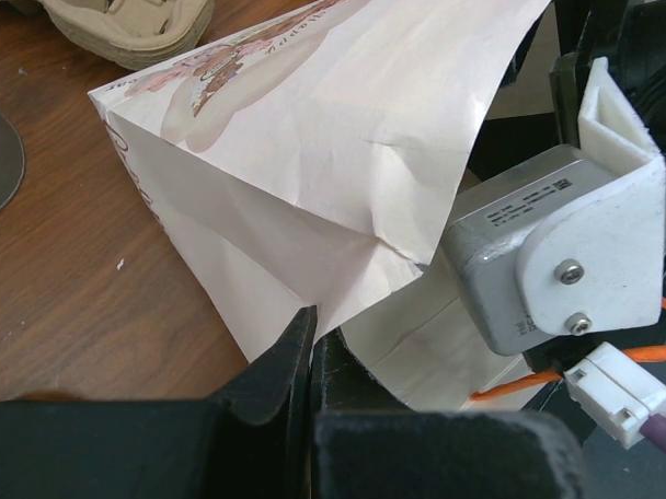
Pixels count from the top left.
relative depth pixel (x=181, y=120) wrt pixel (x=398, y=101) = 3.2 inches
pixel (x=375, y=247) depth from viewpoint = 4.5 inches
measured depth of pixel (x=376, y=206) = 4.4 inches
